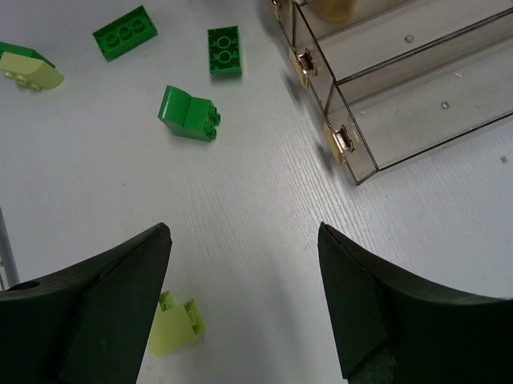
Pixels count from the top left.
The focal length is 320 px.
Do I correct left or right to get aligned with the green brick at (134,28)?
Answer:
left
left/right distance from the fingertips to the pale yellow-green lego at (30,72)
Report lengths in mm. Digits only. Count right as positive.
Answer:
-226
